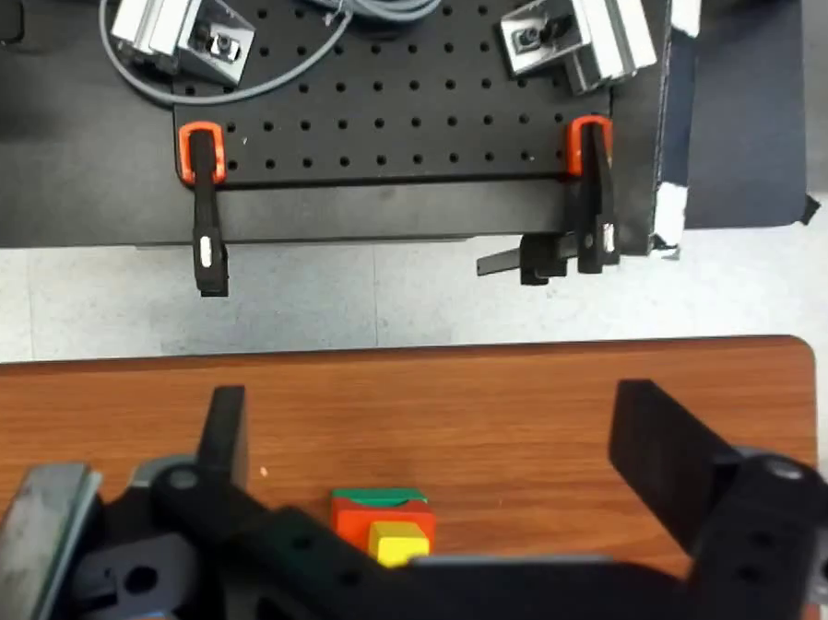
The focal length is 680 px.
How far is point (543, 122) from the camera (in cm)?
47.9
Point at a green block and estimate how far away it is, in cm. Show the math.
Pixel: (365, 496)
Endpoints: (343, 497), (426, 497)
Size in the image = 426 − 343 = 83 px
Real size ≈ 5.7 cm
Distance from the camera = focal length × real size ÷ size in the image = 680 × 5.7 ÷ 83 = 46.7 cm
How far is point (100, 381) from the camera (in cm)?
46.9
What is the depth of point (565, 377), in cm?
49.4
